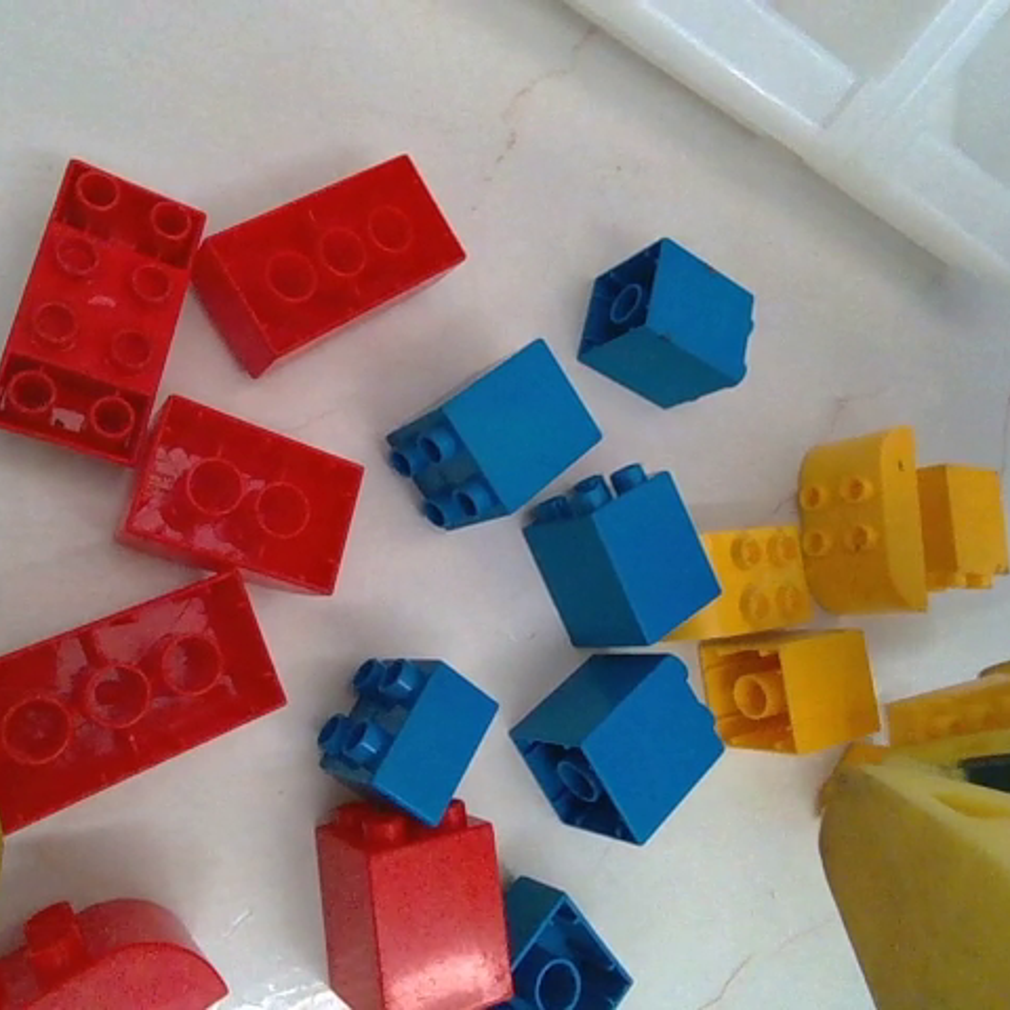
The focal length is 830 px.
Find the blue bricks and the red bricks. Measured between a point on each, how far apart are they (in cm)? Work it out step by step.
Blue bricks: at (621, 554), depth ≈ 21.5 cm
Red bricks: at (104, 695), depth ≈ 16.4 cm
Gap in the image plane ≈ 11.9 cm
Depth gap = 21.5 − 16.4 = 5.1 cm
Distance = √(gap in the image plane² + depth gap²) = √(11.9² + 5.1²) = 12.9 cm
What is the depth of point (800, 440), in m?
0.301
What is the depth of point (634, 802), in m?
0.204
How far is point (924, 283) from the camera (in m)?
0.354
